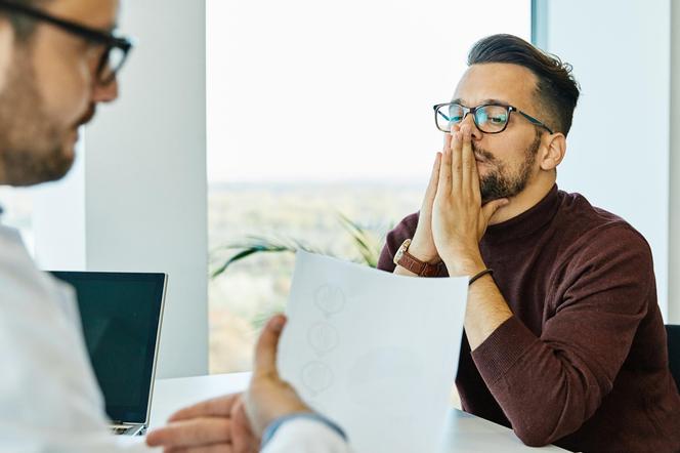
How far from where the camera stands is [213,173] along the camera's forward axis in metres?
2.61

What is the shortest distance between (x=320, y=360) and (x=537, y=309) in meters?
0.59

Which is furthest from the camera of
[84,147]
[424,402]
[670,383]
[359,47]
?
[359,47]

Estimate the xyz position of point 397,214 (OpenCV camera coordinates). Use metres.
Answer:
(0.20, -0.04, 2.88)

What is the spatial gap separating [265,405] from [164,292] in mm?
614

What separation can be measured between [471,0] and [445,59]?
247 millimetres

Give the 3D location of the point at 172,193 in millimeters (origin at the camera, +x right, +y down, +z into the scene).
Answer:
(-414, -82, 2078)

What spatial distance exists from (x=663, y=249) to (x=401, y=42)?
1.13 meters

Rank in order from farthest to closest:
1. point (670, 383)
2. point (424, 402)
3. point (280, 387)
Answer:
point (670, 383)
point (424, 402)
point (280, 387)

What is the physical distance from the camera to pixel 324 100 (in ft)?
9.00

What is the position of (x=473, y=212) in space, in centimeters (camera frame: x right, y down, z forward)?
(26, -3, 164)

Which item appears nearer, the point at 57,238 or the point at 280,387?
the point at 280,387

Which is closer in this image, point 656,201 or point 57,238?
point 57,238

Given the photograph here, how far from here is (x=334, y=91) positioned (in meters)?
2.75

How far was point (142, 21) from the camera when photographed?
6.65ft

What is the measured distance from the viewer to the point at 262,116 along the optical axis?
2.68 meters

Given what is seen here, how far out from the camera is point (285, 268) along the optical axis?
8.85ft

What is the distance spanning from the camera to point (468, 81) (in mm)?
1672

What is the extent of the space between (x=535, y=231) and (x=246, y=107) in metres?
1.27

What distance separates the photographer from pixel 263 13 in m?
2.67

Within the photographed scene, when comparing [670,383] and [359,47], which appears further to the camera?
[359,47]

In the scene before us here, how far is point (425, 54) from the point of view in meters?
2.86

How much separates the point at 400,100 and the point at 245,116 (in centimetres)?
55
